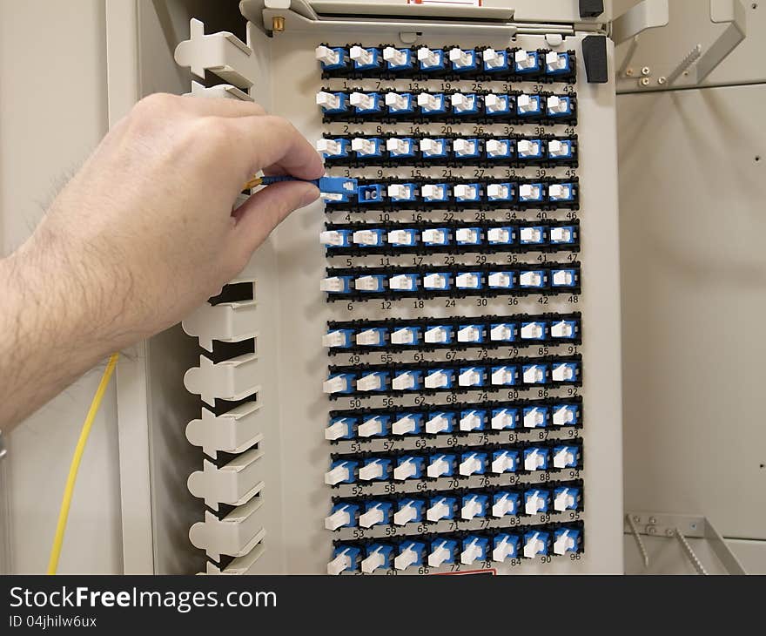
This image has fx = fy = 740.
Of the white plastic bracket at (x=218, y=56) and the patch panel at (x=469, y=205), the more distant from the viewpoint is the patch panel.
The point at (x=116, y=64) is at a depth of 35 centimetres.
From the patch panel at (x=469, y=205) to the white plastic bracket at (x=218, y=56) it is 15 centimetres.
Measured from the camera, the point at (x=493, y=375) is 41 centimetres away.
The camera sees the point at (x=677, y=179) at a depth of 53 centimetres.
Measured from the camera, the point at (x=678, y=228) is 54 centimetres away.
The straight-line distance between the point at (x=116, y=64) and the point at (x=678, y=228) is 39 centimetres.
